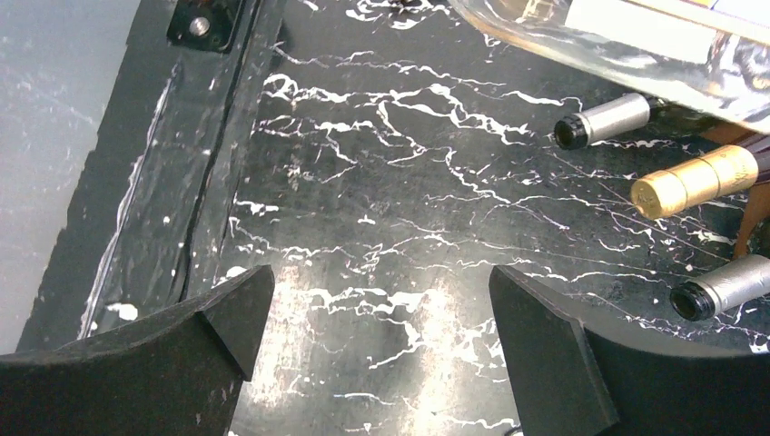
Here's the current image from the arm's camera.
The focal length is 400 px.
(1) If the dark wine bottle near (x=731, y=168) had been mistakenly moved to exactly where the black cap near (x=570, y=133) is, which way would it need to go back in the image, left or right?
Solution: right
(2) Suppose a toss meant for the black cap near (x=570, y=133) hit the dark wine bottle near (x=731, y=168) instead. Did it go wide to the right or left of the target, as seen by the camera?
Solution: right
